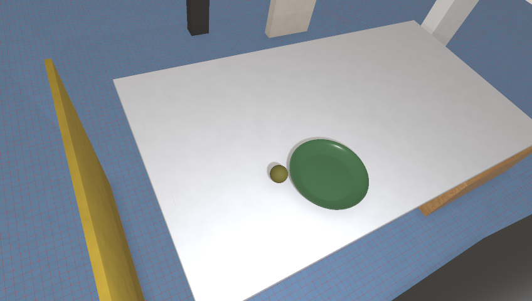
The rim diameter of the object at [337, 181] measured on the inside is 26.0 centimeters.
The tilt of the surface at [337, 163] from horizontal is 0°.
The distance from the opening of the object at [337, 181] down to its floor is 2.9 centimeters.
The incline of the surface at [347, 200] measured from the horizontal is 25°.
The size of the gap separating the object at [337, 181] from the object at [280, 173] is 0.7 centimeters.
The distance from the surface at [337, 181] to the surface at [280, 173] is 20.9 centimeters.
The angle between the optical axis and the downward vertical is 37°.
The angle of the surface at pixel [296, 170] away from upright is 65°.
